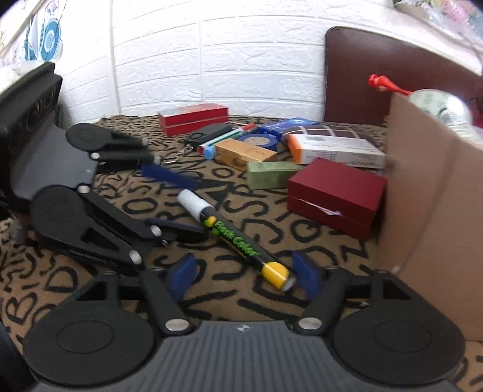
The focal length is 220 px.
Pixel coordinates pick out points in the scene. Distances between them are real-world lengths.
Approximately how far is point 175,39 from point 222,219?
0.53 meters

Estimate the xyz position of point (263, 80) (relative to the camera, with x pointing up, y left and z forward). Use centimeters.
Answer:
(28.9, -3.8, 44.8)

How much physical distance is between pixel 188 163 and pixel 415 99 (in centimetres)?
26.2

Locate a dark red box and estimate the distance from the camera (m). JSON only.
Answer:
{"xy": [335, 196], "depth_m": 0.160}

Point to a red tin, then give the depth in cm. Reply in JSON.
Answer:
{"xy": [193, 118], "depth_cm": 37.6}

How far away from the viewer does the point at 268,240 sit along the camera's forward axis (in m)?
0.16

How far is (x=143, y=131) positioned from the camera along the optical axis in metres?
0.41

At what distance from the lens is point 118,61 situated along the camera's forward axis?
48.0 centimetres

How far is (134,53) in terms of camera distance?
0.46 m

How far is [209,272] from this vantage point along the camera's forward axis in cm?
13.7

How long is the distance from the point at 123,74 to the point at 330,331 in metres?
0.73

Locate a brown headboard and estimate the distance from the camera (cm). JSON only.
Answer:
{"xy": [356, 75], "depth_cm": 37.2}

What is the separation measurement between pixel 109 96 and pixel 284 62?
1.737 feet

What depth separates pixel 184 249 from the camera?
15.2 cm

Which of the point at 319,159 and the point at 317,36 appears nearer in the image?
the point at 319,159

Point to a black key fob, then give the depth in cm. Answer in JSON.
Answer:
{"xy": [208, 134], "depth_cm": 30.5}

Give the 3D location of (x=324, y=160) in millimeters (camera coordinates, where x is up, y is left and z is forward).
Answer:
(47, -78, 211)

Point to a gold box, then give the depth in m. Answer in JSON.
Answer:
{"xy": [244, 154], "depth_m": 0.240}

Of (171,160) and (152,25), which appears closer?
(171,160)

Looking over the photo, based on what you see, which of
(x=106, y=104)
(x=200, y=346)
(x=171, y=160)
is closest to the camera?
(x=200, y=346)

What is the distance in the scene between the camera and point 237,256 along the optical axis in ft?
0.48

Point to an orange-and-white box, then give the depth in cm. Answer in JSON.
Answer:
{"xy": [335, 151], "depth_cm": 21.8}

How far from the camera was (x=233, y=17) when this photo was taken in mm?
369
